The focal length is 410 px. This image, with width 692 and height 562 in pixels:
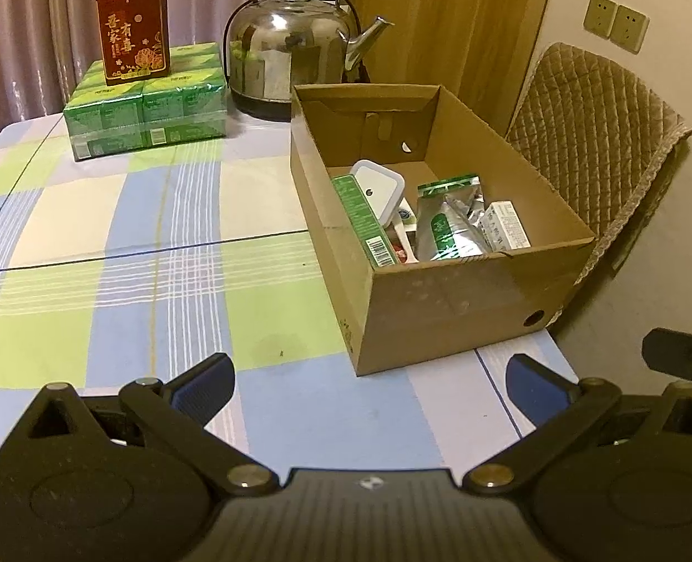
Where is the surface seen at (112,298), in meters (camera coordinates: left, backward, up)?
(0.246, -0.388, -0.021)

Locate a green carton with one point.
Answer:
(363, 219)

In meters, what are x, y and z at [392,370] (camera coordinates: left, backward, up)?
(-0.041, -0.364, -0.081)

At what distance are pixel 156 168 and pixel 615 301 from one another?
951 mm

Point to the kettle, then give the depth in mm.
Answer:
[296, 54], 611 mm

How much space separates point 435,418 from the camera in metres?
0.333

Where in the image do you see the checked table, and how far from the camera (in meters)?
(101, 281), 0.401 meters

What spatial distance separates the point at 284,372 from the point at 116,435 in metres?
0.272

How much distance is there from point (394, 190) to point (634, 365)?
0.755 meters

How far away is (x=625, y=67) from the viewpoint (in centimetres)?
62.8

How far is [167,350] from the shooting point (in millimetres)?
355

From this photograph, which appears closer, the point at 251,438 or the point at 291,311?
the point at 251,438

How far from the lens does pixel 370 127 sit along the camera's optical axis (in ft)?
1.775

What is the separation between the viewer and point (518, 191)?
1.346 ft

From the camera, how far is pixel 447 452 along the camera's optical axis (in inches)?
12.26

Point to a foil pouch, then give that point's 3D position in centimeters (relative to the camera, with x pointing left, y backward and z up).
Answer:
(445, 227), at (-10.0, -40.6, 5.3)

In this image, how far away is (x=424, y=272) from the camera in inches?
10.78

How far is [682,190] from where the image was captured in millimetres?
580

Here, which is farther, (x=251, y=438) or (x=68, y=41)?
(x=68, y=41)

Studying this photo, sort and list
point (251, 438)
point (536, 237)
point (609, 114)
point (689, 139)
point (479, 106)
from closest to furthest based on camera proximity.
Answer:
point (251, 438)
point (536, 237)
point (689, 139)
point (609, 114)
point (479, 106)

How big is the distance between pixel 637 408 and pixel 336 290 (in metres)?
0.313
